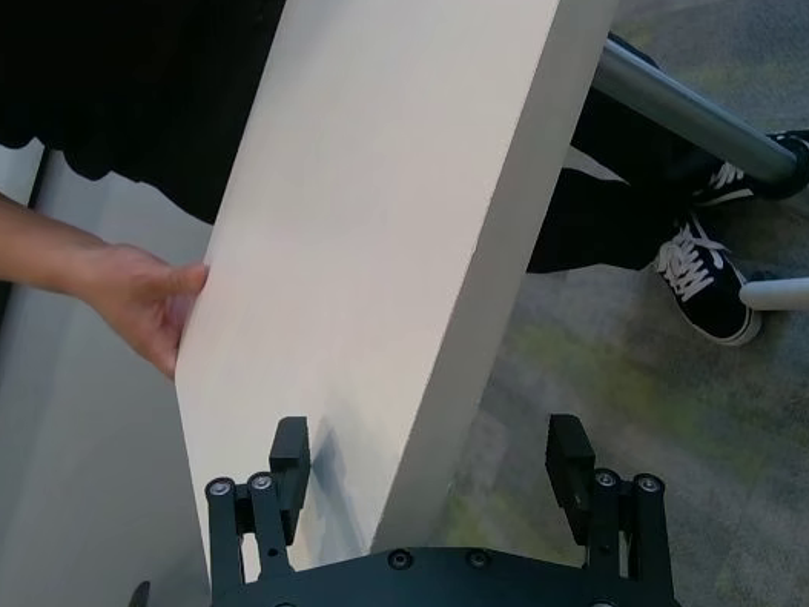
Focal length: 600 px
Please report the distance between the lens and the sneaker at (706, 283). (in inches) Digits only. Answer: 35.2
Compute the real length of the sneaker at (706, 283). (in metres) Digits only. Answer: 0.181
